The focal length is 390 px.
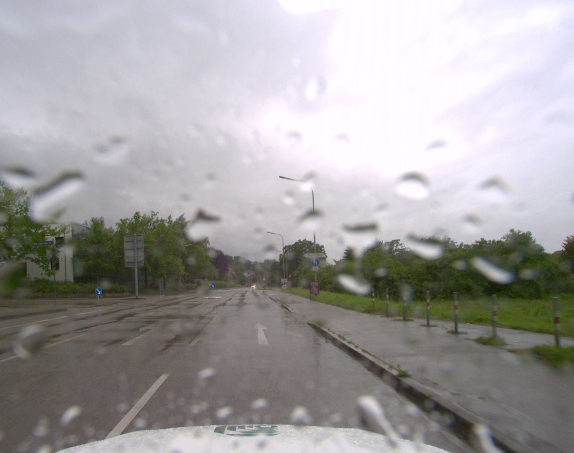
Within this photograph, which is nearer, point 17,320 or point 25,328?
point 25,328

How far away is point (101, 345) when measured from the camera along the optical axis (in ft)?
28.4

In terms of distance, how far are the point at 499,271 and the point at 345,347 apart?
5511 centimetres

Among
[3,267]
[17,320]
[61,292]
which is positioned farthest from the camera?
[3,267]

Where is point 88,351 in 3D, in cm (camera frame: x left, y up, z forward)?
(444, -274, 791)

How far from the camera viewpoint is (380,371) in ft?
21.3

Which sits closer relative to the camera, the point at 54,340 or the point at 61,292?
the point at 54,340

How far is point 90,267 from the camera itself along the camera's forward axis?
47021 mm

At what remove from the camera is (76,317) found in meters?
16.1

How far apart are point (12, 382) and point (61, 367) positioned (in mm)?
1007

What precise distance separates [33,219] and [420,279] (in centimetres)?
4902

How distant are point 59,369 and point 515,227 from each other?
213ft

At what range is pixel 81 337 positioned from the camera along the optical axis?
33.0 ft

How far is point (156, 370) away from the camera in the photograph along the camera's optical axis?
6.33 meters

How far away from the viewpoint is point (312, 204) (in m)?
28.4

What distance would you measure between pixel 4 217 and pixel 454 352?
4480 centimetres

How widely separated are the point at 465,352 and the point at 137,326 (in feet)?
33.6

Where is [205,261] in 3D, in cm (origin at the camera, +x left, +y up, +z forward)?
(1717, -704, 7786)

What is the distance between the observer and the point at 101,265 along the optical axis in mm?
45625

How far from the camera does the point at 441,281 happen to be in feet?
179

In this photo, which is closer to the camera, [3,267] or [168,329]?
[168,329]

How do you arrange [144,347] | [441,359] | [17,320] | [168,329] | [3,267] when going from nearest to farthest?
[441,359], [144,347], [168,329], [17,320], [3,267]

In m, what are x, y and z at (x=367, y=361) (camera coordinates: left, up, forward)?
(-1.42, -2.44, 7.02)
